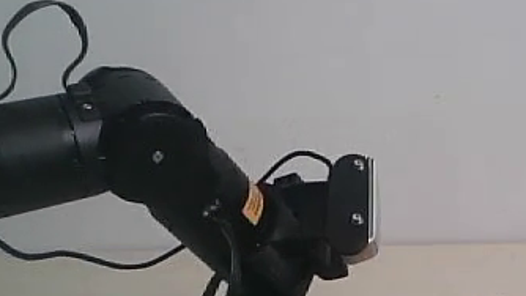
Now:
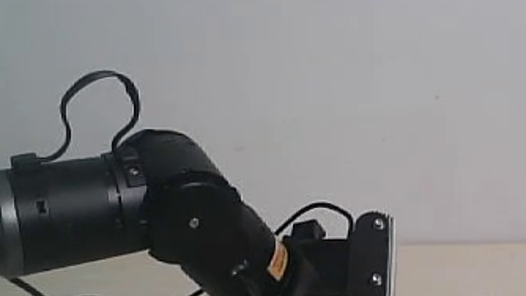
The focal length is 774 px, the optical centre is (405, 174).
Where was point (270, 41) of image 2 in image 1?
[268, 40]
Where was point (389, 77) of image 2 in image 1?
[388, 76]
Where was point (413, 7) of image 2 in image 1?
[412, 5]
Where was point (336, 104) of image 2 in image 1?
[335, 103]
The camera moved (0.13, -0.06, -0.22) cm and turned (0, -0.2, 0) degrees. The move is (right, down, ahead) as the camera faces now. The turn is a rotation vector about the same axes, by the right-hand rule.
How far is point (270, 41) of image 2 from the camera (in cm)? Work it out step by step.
Same point in image 1: (268, 40)
Lens distortion: small
With the camera's turn undone = (268, 40) rotated by (0, 0.2, 0) degrees = (271, 40)
Shift in x = 271 − 270 = 1 px, too small to triangulate
Estimated depth ≈ 76.5 cm
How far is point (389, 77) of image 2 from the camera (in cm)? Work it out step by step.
Same point in image 1: (388, 76)
Lens distortion: small
With the camera's turn undone = (388, 76) rotated by (0, 0.2, 0) degrees = (391, 76)
Shift in x = 391 − 389 = 2 px, too small to triangulate
Estimated depth ≈ 75.6 cm
